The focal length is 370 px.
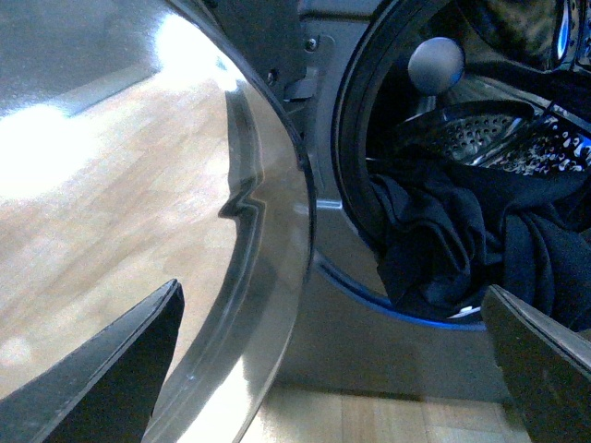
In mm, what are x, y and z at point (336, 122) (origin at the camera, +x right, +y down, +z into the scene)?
(41, -104, 368)

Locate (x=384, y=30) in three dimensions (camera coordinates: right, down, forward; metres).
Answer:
(0.077, -0.169, 0.316)

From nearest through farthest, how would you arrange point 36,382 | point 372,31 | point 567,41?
point 36,382 < point 372,31 < point 567,41

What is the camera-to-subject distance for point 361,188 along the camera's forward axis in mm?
409

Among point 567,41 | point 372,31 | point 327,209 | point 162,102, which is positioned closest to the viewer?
point 162,102

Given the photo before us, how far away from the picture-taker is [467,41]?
69.3 centimetres

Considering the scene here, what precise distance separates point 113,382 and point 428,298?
15.36 inches

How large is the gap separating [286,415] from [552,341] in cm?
59.9

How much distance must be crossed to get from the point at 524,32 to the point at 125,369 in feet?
2.716

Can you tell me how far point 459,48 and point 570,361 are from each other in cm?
76.5

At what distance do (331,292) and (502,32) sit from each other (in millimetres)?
577

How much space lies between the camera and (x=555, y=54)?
26.71 inches

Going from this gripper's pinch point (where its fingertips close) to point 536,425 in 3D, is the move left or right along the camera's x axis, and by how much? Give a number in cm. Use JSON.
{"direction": "right", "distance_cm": 4.2}

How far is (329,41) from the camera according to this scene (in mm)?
324

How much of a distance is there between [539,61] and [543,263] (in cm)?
51.0

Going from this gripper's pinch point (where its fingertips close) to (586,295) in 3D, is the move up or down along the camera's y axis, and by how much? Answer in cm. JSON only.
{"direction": "down", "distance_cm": 4.7}

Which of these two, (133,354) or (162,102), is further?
(162,102)

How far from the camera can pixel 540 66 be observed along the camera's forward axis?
0.696 m

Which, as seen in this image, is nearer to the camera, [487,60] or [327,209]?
[327,209]

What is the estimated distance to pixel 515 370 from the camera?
0.279ft

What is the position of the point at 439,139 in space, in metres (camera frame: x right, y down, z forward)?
(0.314, -0.190, 0.800)

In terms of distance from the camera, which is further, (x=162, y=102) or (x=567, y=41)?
(x=567, y=41)

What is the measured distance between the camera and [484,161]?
79.2 cm

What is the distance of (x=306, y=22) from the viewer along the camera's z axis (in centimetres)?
31.3

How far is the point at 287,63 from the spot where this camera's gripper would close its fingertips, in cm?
23.8

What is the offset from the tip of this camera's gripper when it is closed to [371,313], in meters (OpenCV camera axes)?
(0.093, 0.098, 0.394)

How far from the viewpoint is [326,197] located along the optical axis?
1.390 ft
